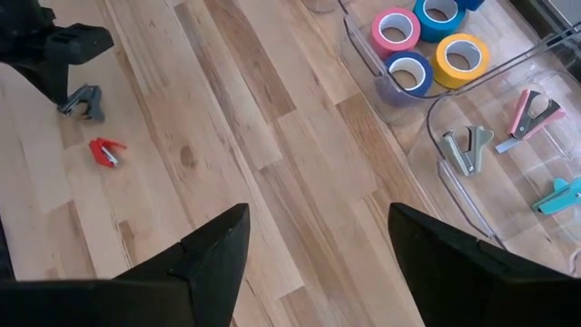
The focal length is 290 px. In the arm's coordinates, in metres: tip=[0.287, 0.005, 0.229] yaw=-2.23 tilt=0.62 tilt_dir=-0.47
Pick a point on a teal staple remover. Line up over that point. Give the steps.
Teal staple remover: pixel (564, 198)
Where the gripper would land: (330, 229)
Offset right in the image ≈ 0.244 m
Offset up in the image ≈ 0.032 m
Image right, in the arm's axes = (cos(yaw), sin(yaw)) = (cos(-2.23), sin(-2.23)) = (-0.612, -0.790)
Image up, in the arm's axes = (-sin(yaw), cos(yaw)) = (0.790, -0.612)
Move = offset right · image right + offset up · image up = 0.244 · (-0.612, -0.790) + 0.032 · (0.790, -0.612) = (-0.124, -0.212) m
Target = tip + move = (0.287, 0.005) + (-0.124, -0.212) = (0.163, -0.207) m
Length of the move = √((-0.124)² + (-0.212)²) = 0.246 m
Lined up before the move (within 0.02 m)? 0.246 ≥ 0.02, so no
